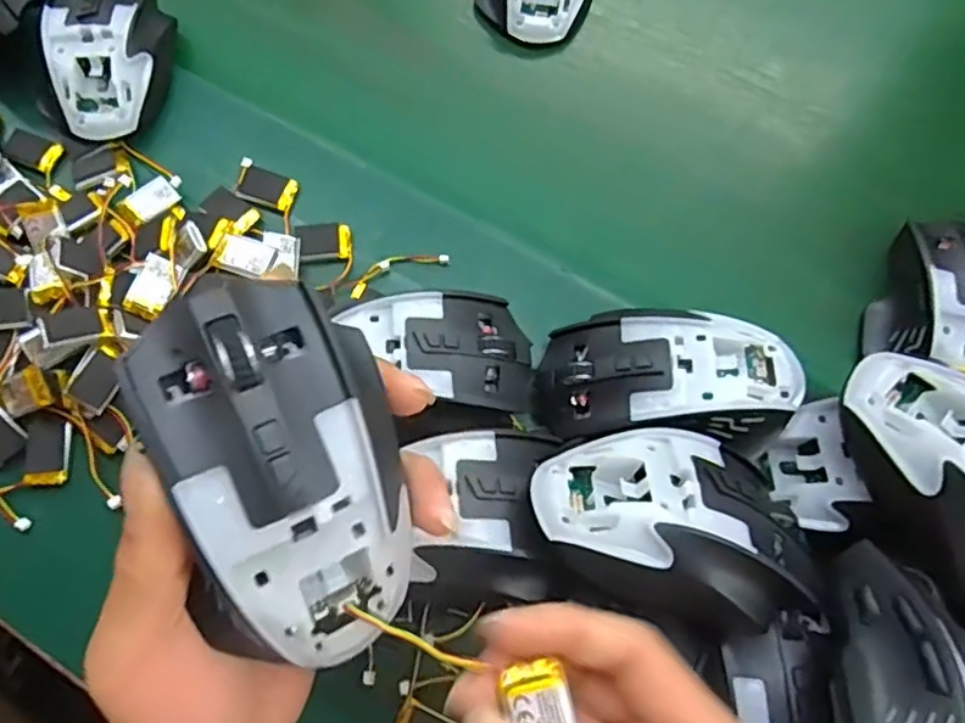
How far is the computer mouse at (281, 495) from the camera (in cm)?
19.7
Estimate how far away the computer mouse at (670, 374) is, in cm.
33.1
